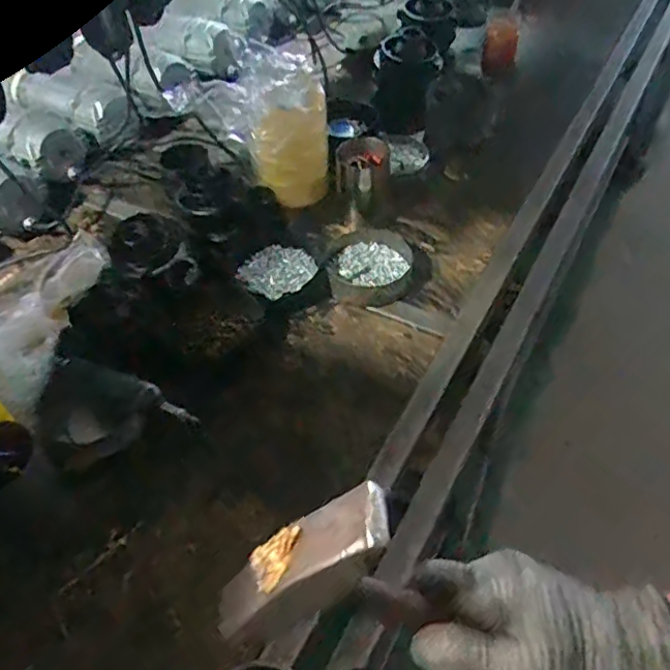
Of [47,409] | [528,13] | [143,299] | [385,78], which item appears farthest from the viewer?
[528,13]

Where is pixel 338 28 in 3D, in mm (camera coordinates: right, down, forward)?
(10, -800, 1620)

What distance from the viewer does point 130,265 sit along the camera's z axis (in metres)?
0.95

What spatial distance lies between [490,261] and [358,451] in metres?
0.42

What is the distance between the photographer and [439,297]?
39.42 inches

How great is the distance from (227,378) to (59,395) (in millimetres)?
226

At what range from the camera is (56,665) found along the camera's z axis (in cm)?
68.4

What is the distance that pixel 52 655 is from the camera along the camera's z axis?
0.69 metres

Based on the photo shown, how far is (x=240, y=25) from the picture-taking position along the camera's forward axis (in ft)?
4.96

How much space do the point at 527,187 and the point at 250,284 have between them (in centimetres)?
67.0

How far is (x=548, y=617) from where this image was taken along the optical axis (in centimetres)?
34.0

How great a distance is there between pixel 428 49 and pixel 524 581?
126.0 cm

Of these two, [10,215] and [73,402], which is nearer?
[73,402]

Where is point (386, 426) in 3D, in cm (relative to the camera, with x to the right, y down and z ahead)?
(7.0, 12.5, 84.8)

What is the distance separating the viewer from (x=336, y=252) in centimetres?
102.9

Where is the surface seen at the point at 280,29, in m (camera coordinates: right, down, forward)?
(-0.136, -0.765, 1.554)

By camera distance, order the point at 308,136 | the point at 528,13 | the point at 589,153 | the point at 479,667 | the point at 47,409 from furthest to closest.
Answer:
the point at 528,13 > the point at 589,153 > the point at 308,136 > the point at 47,409 > the point at 479,667

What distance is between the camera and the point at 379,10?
63.80 inches

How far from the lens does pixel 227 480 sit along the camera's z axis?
0.81m

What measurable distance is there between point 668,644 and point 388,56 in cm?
126.4

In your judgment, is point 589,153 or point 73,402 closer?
point 73,402

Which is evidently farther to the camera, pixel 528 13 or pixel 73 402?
pixel 528 13

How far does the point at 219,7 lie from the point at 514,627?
60.33 inches
